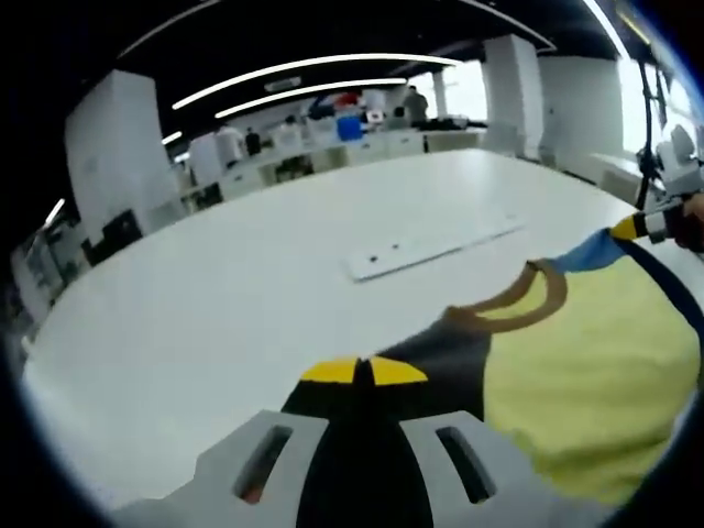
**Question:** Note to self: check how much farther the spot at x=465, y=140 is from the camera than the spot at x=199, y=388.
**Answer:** It's 216 centimeters farther away.

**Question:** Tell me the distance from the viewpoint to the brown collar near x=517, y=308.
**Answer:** Roughly 16 centimeters.

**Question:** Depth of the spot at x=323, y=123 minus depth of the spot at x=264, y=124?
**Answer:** I'd say -295 centimeters.

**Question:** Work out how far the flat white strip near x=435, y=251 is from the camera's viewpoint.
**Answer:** Somewhere near 26 centimeters.

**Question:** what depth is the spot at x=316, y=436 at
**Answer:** Looks like 5 centimeters.

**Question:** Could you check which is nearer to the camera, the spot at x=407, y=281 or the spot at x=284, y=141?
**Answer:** The closer one is the spot at x=407, y=281.

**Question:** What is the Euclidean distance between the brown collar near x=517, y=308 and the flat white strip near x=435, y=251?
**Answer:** Straight line: 12 centimeters.

